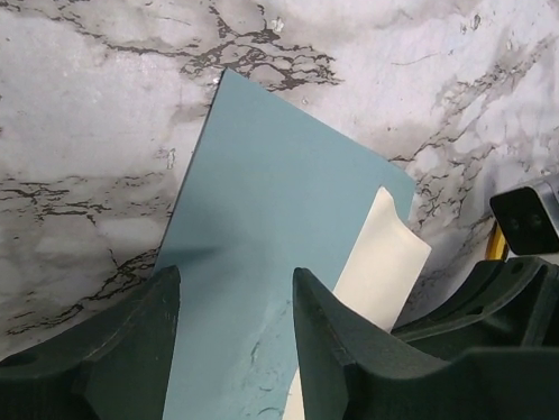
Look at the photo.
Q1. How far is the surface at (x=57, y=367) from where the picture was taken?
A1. 7 cm

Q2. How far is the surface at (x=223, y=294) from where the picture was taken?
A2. 17 cm

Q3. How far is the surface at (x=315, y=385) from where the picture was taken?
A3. 10 cm

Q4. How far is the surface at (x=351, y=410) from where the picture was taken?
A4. 6 cm

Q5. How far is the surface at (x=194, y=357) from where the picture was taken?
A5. 17 cm

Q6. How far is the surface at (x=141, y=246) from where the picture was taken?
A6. 14 cm

